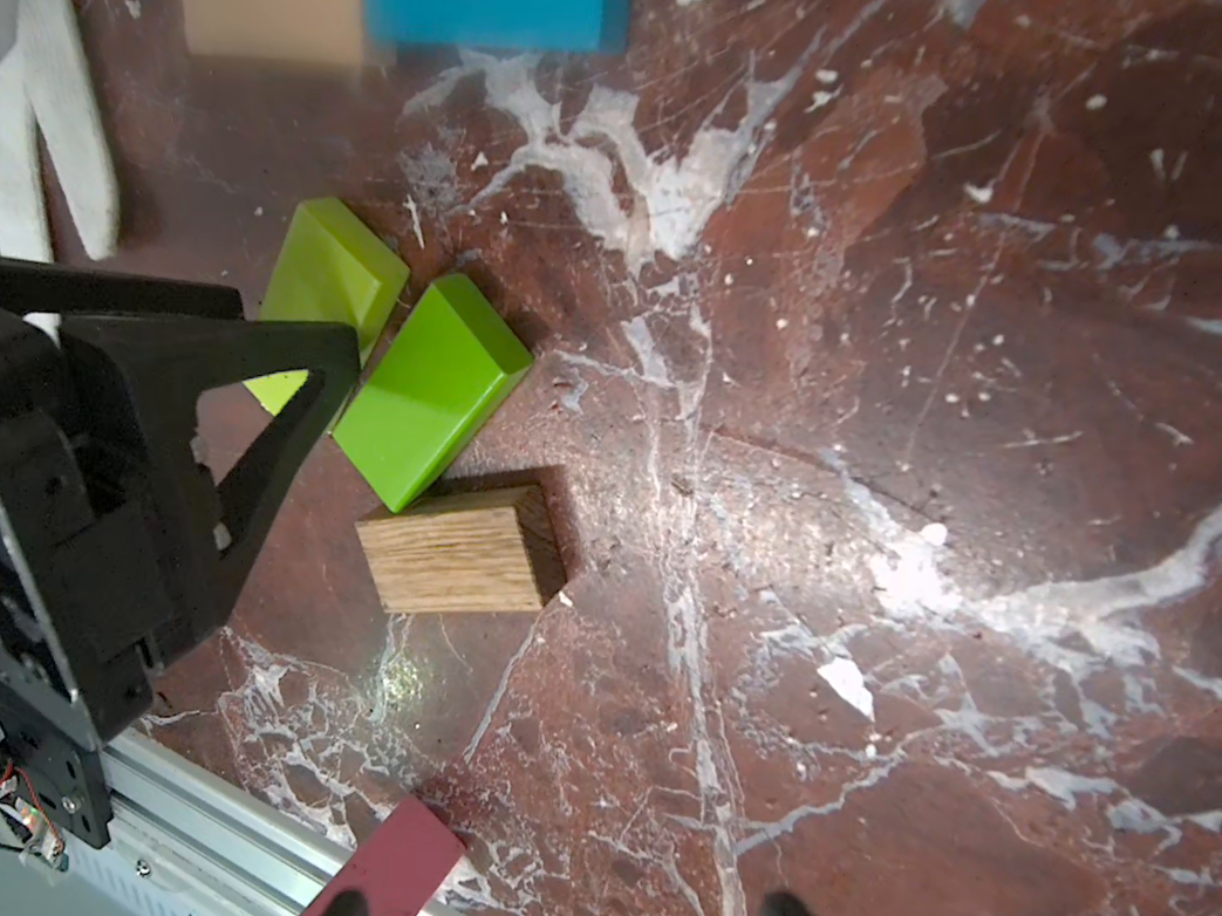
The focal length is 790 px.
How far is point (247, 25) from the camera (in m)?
0.20
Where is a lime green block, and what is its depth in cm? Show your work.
Location: (456, 359)
Edge pixels: (383, 356), (475, 432)
Size in the image = sqrt((475 - 383)^2 + (432 - 356)^2) = 119 px
True size: about 3.2 cm
Depth = focal length * true size / size in the image = 790 * 3.2 / 119 = 21.2 cm
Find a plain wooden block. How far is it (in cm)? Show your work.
Location: (463, 553)
Edge pixels: (453, 494), (468, 611)
Size in the image = sqrt((468 - 453)^2 + (611 - 494)^2) = 118 px
True size: about 3.3 cm
Depth = focal length * true size / size in the image = 790 * 3.3 / 118 = 22.1 cm
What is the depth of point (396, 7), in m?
0.18
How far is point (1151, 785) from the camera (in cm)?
16.7
